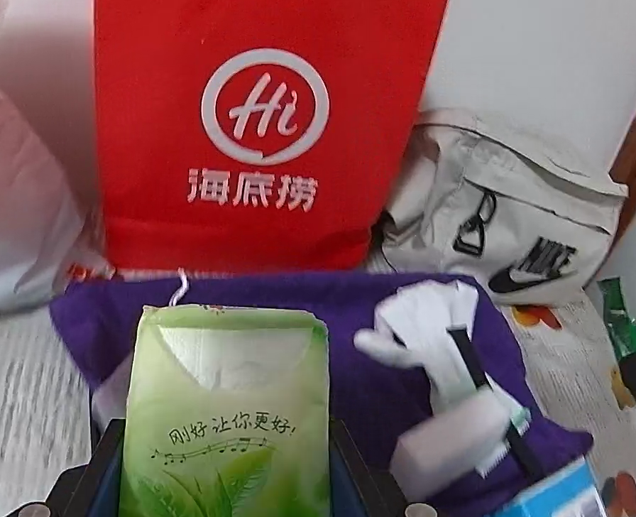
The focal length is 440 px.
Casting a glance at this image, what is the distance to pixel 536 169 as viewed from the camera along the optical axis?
388 millimetres

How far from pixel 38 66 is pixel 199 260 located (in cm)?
22.7

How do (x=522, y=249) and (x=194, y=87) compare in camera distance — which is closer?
(x=194, y=87)

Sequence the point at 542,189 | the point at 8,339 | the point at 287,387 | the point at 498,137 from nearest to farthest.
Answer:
the point at 287,387 → the point at 8,339 → the point at 498,137 → the point at 542,189

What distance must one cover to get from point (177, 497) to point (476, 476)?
267 millimetres

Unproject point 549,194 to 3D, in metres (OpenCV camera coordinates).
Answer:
(0.240, -0.072, 0.402)

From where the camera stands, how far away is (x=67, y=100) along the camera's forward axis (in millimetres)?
315

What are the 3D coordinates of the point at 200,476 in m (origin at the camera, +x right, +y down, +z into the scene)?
(-0.026, 0.050, 0.089)

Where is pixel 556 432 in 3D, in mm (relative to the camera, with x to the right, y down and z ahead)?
(205, 131, 302)

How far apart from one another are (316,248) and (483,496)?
0.234 meters

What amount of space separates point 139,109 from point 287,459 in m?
0.243

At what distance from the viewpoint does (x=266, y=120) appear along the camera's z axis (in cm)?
28.5

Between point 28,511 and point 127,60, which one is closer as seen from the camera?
point 28,511

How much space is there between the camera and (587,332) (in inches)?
19.64

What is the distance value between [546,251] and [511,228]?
0.063 metres

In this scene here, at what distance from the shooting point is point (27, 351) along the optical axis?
0.254 metres

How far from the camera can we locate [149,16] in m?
0.220

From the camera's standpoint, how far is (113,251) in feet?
1.089

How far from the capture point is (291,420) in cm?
10.3

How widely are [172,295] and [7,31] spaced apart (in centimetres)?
27.5

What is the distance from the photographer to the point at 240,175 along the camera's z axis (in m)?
0.308

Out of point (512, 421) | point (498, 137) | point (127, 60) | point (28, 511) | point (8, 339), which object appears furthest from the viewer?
point (498, 137)

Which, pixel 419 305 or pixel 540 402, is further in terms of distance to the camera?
pixel 540 402
